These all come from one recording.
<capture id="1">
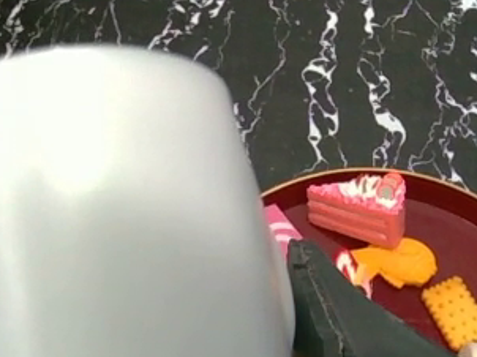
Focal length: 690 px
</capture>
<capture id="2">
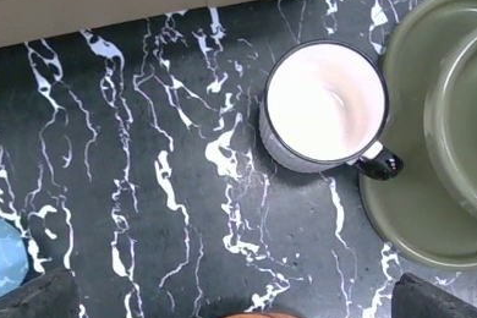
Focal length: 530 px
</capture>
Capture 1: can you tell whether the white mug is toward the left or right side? left
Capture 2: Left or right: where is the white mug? right
